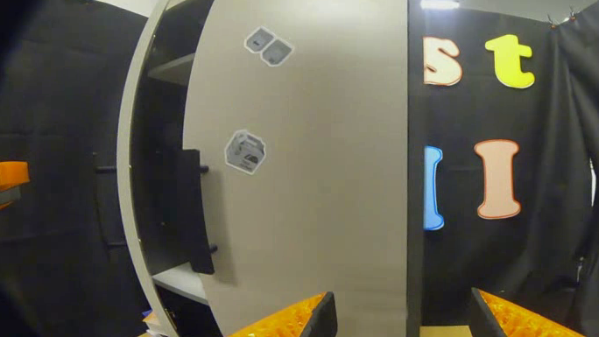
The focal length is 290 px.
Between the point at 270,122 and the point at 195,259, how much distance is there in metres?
0.158

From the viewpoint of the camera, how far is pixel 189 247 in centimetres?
24.1

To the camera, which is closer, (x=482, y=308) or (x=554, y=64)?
(x=482, y=308)

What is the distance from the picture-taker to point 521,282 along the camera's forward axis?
2.059 ft

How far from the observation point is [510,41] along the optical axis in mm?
696

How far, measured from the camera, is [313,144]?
0.236m

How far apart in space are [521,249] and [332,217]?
815mm

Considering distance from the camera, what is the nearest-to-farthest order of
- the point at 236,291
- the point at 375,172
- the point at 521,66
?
the point at 375,172, the point at 236,291, the point at 521,66

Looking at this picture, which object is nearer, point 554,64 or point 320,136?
point 320,136

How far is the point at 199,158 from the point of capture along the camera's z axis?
23.4 centimetres

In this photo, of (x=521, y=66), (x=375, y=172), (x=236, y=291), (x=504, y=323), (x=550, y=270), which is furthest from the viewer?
(x=521, y=66)

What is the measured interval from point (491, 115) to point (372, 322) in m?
0.789

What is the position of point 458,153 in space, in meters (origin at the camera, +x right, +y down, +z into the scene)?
(0.454, -0.053, 0.706)

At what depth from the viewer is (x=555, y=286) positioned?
1.750 feet

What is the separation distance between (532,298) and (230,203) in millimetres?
993

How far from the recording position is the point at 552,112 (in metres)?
0.632

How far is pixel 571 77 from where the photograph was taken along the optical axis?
0.572m

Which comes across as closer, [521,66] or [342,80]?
[342,80]

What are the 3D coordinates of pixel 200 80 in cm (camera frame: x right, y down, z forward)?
(-11.1, -10.0, 26.6)

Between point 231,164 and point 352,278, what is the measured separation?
162mm

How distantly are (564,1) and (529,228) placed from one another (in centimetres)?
106.6

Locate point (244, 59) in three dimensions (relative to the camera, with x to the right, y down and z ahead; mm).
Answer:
(-61, -117, 250)

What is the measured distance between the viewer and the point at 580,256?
0.488 m
